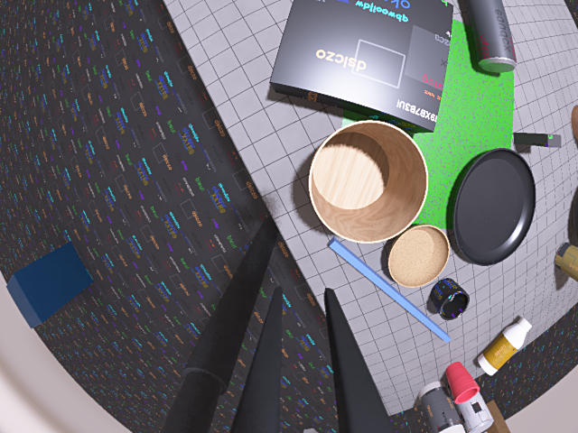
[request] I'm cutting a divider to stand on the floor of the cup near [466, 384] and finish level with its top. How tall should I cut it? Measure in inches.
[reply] roughly 2.8in
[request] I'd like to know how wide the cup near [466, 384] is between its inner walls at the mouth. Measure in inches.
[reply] roughly 1.6in
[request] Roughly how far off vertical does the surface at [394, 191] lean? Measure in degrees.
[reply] roughly 3°
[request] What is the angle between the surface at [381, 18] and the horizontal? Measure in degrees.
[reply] roughly 0°
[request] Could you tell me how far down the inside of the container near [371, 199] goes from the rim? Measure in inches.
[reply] roughly 3.5in
